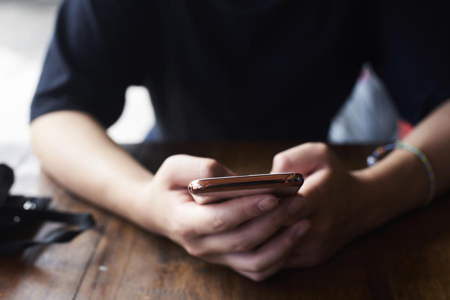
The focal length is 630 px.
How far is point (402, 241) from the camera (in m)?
0.485
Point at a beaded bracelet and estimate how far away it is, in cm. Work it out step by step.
Location: (410, 149)
Edge pixels: (380, 146), (435, 180)
Size in pixels = √((435 - 380)² + (180 - 146)²) = 65 px
Physical size ≈ 5.8 cm
Depth = focal length × physical size / size in pixels = 630 × 5.8 / 65 = 56.2 cm
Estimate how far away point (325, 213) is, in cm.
46.8
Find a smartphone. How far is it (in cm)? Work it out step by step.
Location: (244, 186)
Edge pixels: (189, 191), (303, 181)
Size in pixels = √((303 - 189)² + (191 - 181)²) = 114 px
Physical size ≈ 6.8 cm
Depth = focal length × physical size / size in pixels = 630 × 6.8 / 114 = 37.6 cm
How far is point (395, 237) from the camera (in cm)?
49.0
